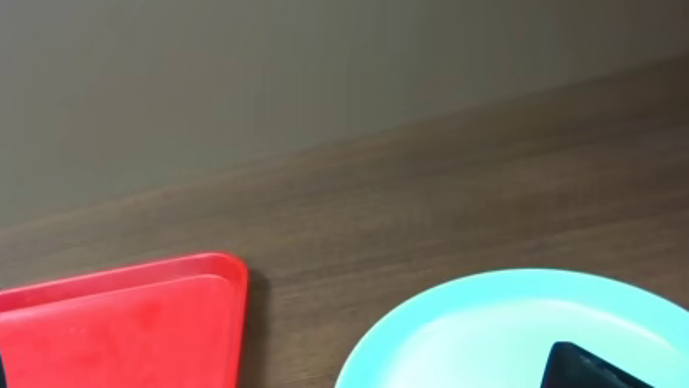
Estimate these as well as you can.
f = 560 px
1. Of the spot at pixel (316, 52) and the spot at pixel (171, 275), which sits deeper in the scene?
the spot at pixel (316, 52)
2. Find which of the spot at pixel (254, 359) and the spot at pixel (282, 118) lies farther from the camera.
the spot at pixel (282, 118)
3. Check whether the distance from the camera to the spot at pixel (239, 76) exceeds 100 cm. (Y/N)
N
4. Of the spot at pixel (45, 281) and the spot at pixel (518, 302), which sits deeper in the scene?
the spot at pixel (45, 281)
